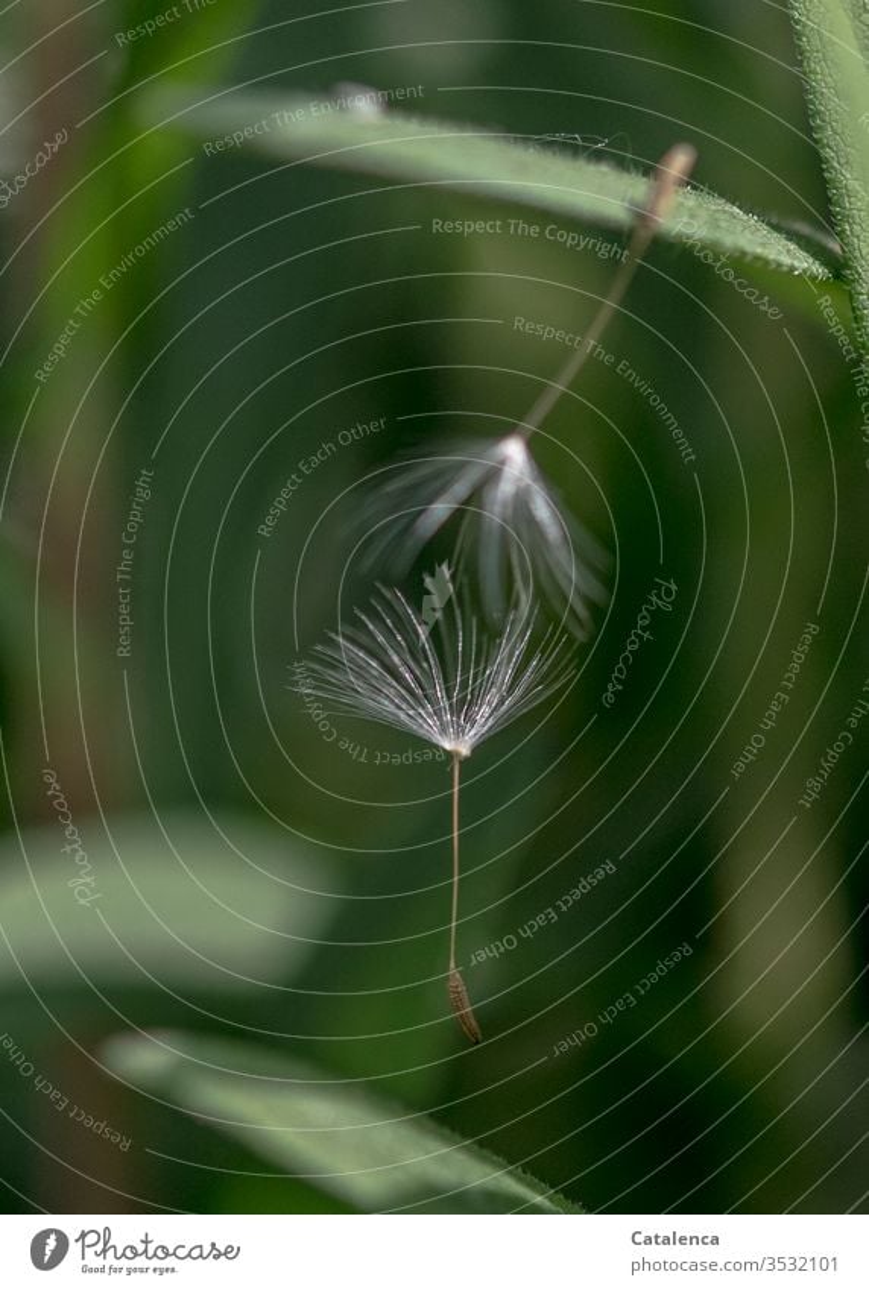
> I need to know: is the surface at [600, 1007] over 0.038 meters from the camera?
yes
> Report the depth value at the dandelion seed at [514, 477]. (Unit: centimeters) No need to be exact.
6 centimeters
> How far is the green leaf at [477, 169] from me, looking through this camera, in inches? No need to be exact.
2 inches
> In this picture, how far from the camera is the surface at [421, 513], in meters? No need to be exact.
0.06 meters
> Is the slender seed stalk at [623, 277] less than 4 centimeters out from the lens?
no
